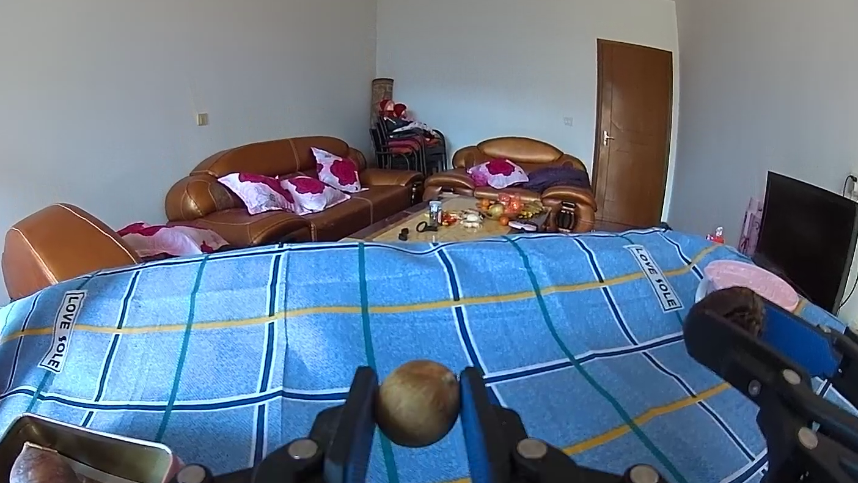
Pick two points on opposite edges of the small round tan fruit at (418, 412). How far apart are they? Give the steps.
True size ≈ 2.7 cm
Opposite edges: (418, 359), (418, 447)
Apparent size = 447 − 359 = 88 px
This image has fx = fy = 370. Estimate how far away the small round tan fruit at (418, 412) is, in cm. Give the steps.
Depth = focal length × true size ÷ apparent size = 370 × 2.7 ÷ 88 = 11.4 cm
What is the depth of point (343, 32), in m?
3.326
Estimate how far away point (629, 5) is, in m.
2.766
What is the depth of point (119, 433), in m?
0.186
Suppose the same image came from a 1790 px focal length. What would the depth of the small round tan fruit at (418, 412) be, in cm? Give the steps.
Depth = focal length × true size ÷ apparent size = 1790 × 2.7 ÷ 88 = 54.9 cm
